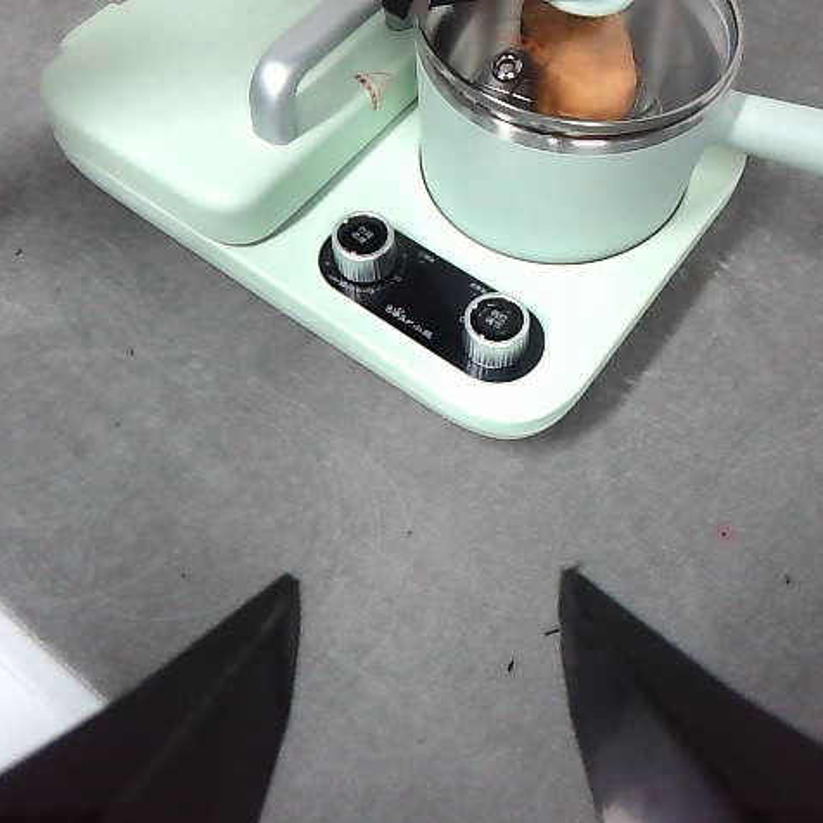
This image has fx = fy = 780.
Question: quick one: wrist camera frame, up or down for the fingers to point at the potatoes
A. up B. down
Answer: A. up

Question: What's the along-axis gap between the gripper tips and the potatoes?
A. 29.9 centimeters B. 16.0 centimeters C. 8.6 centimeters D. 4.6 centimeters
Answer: A. 29.9 centimeters

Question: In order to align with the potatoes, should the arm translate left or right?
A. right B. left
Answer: A. right

